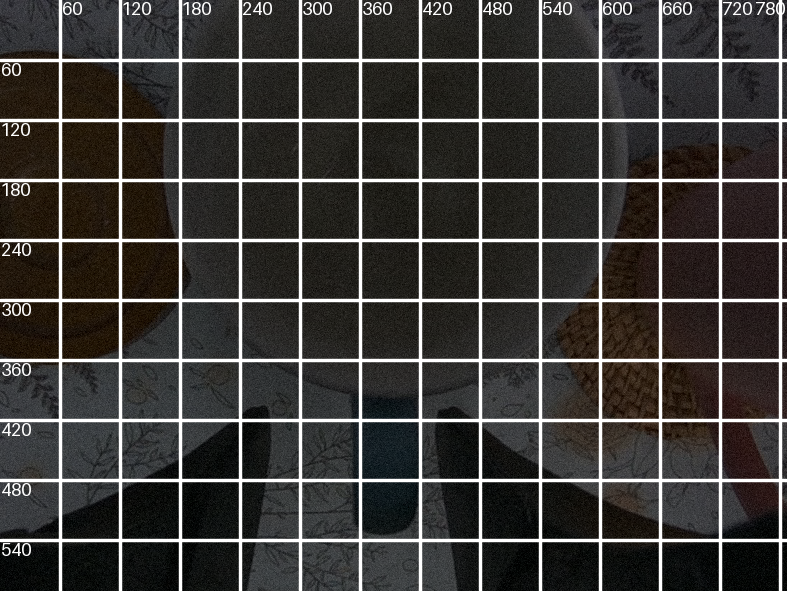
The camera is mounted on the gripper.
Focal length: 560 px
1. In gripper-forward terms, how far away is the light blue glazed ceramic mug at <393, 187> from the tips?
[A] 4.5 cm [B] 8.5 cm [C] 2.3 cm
[B] 8.5 cm
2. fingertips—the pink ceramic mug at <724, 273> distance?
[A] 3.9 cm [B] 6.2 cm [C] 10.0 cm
[C] 10.0 cm
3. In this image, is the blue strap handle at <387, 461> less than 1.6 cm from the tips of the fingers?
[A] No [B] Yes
[A] No
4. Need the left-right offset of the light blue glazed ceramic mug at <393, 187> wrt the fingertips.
right: 1.4 cm
